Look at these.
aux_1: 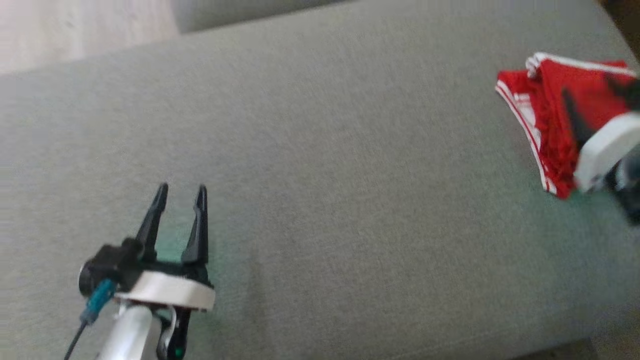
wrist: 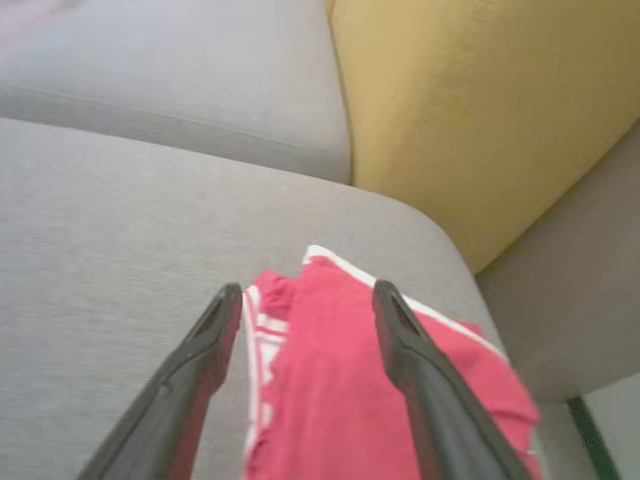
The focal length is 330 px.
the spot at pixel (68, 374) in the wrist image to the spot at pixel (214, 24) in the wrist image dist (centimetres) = 65.1
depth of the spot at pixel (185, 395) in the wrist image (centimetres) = 6.4
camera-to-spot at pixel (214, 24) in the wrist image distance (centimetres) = 61.8
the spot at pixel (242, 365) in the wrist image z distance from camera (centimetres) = 20.9
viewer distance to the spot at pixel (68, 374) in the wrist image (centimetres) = 17.1
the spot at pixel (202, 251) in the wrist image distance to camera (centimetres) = 26.2
